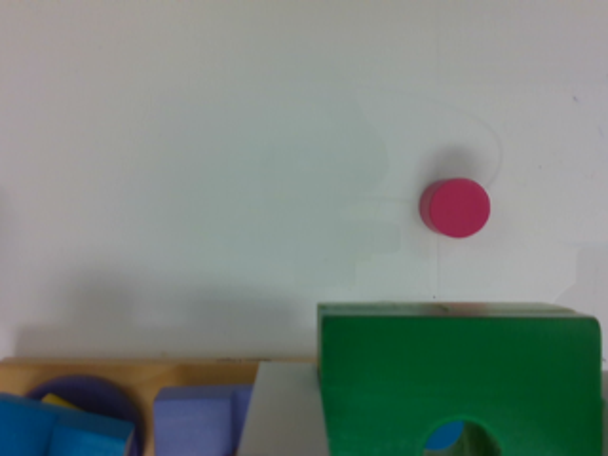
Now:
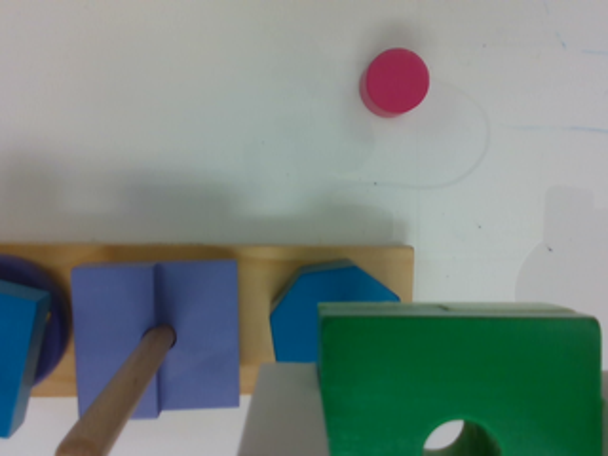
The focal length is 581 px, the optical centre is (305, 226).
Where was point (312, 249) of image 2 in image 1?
hidden
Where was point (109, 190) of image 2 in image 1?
[180, 307]
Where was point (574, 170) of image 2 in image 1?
out of view
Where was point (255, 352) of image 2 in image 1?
out of view
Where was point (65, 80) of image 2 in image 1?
[142, 204]
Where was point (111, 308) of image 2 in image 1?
[190, 438]
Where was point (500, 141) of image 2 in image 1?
[557, 259]
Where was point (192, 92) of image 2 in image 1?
[261, 213]
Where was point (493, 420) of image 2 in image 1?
on the gripper
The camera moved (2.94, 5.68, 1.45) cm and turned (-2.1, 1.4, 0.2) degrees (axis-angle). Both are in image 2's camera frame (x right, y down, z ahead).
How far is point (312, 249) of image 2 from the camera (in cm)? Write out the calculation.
Same point in image 1: hidden, so can't triangulate
Depth by eye: about 33.0 cm
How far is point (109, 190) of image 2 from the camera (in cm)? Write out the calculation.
Same point in image 1: (180, 307)
Lens distortion: small
Corrected for the turn = (180, 307) rotated by (2.1, -1.4, -0.2) degrees = (166, 286)
Parallax in y = 286 - 190 = 96 px
Pixels from centre = 286 - 226 = 60 px
Depth = (focal length * move down - pixels from centre * move ahead) / parallax = (581 * 5.68 - 60 * 1.45) / 96 = (3300.08 - 87) / 96 = 3213.08 / 96 = 33.5 cm
